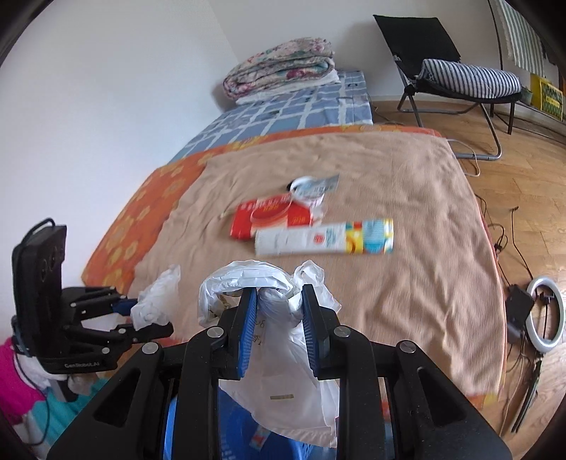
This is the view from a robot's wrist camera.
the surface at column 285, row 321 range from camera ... 11 centimeters
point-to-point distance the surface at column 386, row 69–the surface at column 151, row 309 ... 194 centimeters
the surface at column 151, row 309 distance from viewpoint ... 16 centimeters
